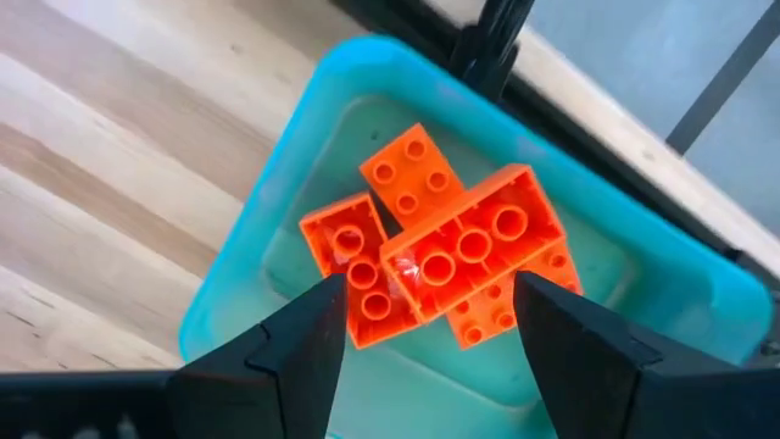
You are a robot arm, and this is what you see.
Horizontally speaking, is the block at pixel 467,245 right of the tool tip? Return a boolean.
True

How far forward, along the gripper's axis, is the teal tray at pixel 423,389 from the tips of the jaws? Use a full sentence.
Depth-wise, along the approach, the teal tray at pixel 423,389 lies in front of the fingers by 2.9 inches.

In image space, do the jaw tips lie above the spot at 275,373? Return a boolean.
True.

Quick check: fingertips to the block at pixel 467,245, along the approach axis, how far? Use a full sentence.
In the gripper's forward direction, the gap from the tips to the block at pixel 467,245 measures 1.8 inches.

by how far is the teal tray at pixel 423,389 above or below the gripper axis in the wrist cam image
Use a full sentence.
For the arm to point straight at the teal tray at pixel 423,389, its up/down shift in the gripper's own frame is 4.2 inches down.

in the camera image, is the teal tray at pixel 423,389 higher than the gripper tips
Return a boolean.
False.

